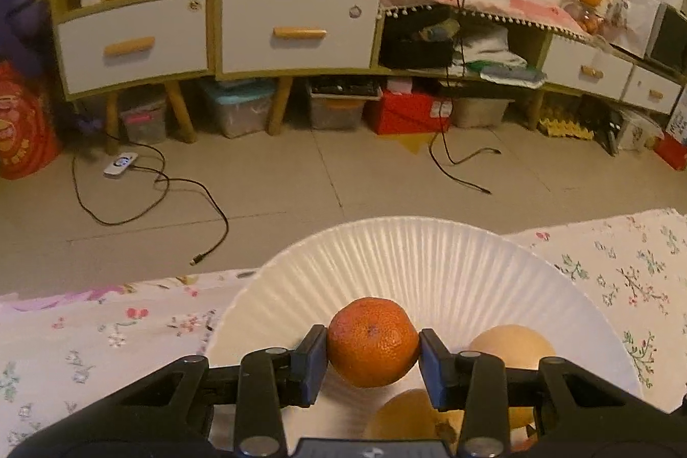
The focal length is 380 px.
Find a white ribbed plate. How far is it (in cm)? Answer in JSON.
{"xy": [435, 256], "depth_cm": 21.4}
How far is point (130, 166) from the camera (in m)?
0.786
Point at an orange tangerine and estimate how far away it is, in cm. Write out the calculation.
Location: (372, 341)
Edge pixels: (349, 304), (394, 383)
Size in the image = √((394 - 349)² + (383 - 304)²) = 91 px
Actual size ≈ 3.5 cm
Distance = focal length × actual size / size in the image = 380 × 3.5 / 91 = 14.6 cm
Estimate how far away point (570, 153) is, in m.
1.172
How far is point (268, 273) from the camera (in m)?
0.173
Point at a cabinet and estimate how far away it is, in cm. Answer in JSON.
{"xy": [282, 31], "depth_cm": 72.9}
